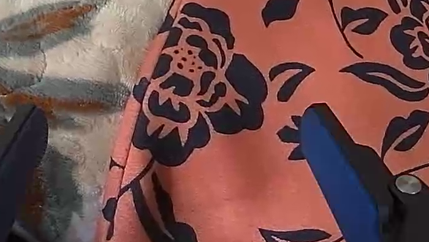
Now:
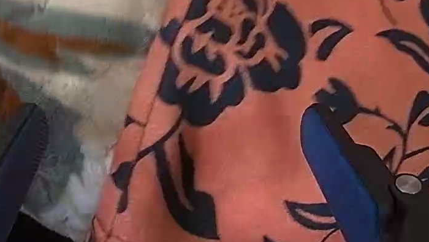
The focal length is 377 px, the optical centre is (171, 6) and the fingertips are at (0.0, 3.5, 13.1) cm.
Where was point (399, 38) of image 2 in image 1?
[367, 70]
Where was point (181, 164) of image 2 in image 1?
[156, 198]
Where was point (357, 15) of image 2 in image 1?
[319, 54]
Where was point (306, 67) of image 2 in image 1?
[267, 108]
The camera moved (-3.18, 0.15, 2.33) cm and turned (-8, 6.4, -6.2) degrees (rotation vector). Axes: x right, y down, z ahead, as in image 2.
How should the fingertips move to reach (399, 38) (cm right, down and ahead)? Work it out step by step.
Same point in image 1: (367, 70)
Lens distortion: too large to triangulate
Depth by eye ≈ 14.6 cm
Right of the camera ≈ 10.2 cm
Down from the camera ≈ 1.4 cm
Offset = (right, down, depth) − fingertips = (10.2, 1.4, 14.6) − (0.0, 3.5, 13.1) = (10.2, -2.1, 1.5) cm
Between the fingers? no
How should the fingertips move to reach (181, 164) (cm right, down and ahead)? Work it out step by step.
Same point in image 1: (156, 198)
Lens distortion: large, but it mostly cancels out here
Corrected for the turn = (156, 198) rotated by (8, -6.4, 6.2) degrees = (98, 133)
Disparity in x = 98 − 181 = -83 px
Pixels from centre = 98 − 171 = -73 px
Depth = (focal length × move right − pixels from centre × move ahead) ÷ disparity = (377 × (-3.18) − (-73) × 2.33) ÷ (-83) = (-1198.86 − (-170.09)) ÷ (-83) = -1028.77 ÷ (-83) = 12.4 cm
Right of the camera ≈ 0.4 cm
Down from the camera ≈ 5.5 cm
Offset = (right, down, depth) − fingertips = (0.4, 5.5, 12.4) − (0.0, 3.5, 13.1) = (0.4, 2.0, -0.7) cm
Between the fingers? maybe
